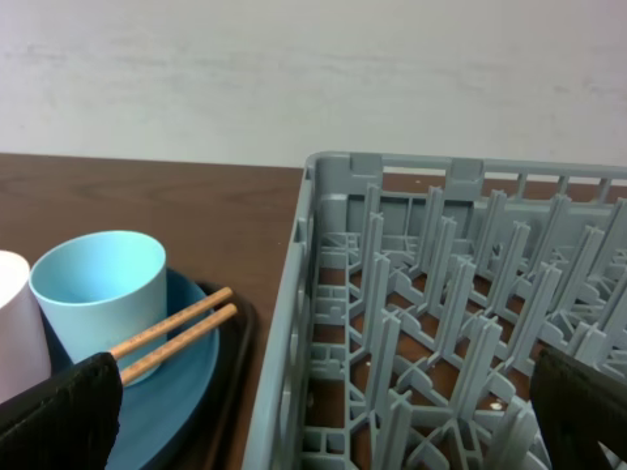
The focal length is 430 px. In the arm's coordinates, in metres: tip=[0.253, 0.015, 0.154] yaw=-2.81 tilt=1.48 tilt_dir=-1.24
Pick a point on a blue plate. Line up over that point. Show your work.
Blue plate: at (161, 400)
Spot straight below the gripper: below the picture
Offset right in the picture ~ -0.101 m
Offset up in the picture ~ 0.119 m
Picture right, in the arm's axes = (cos(yaw), sin(yaw)) = (cos(-2.81), sin(-2.81)) = (-0.946, -0.326)
Picture up, in the arm's axes = (-sin(yaw), cos(yaw)) = (0.326, -0.946)
Move = offset right * picture right + offset up * picture up = -0.101 * (-0.946, -0.326) + 0.119 * (0.326, -0.946) = (0.134, -0.080) m
Goal = tip + move = (0.253, 0.015) + (0.134, -0.080) = (0.387, -0.065) m
Distance to move = sqrt(0.134**2 + (-0.080)**2) = 0.156 m
Lined up already (within 0.02 m)? 0.156 >= 0.02, so no
